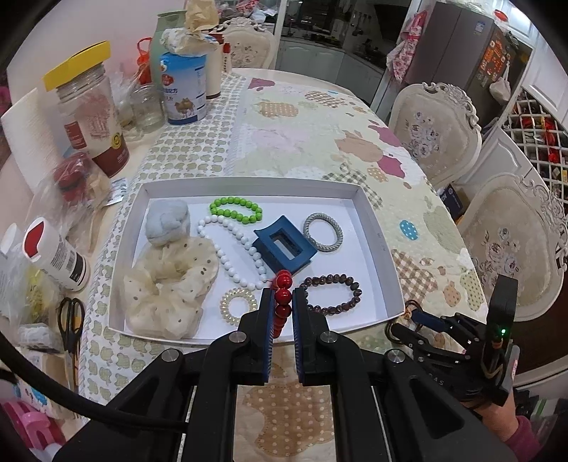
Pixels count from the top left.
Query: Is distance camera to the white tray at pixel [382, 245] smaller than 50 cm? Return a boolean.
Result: True
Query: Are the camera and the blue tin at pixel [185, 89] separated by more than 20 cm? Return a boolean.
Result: True
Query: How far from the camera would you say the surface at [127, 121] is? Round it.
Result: 36 cm
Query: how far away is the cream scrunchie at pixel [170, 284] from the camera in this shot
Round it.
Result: 20 cm
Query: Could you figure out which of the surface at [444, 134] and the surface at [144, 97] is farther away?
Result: The surface at [444, 134]
